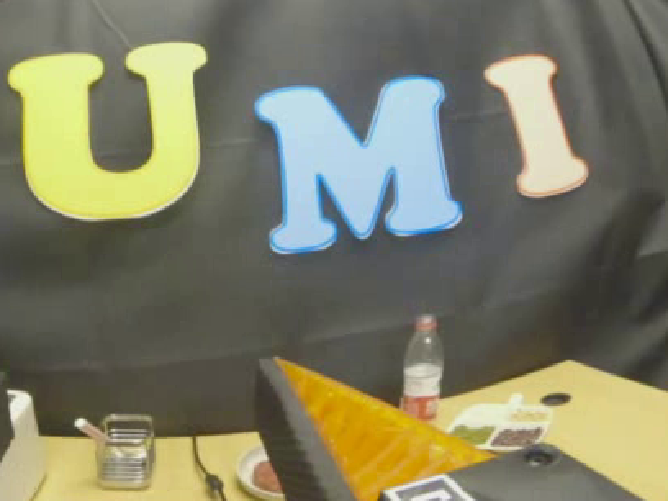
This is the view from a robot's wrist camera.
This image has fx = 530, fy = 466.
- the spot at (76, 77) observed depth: 79.7 cm.
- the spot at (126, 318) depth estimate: 84.6 cm.
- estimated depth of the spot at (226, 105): 89.2 cm.
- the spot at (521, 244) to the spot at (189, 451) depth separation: 22.8 cm.
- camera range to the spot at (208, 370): 89.6 cm.
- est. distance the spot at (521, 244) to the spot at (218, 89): 71.7 cm.
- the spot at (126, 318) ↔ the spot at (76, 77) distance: 50.3 cm.
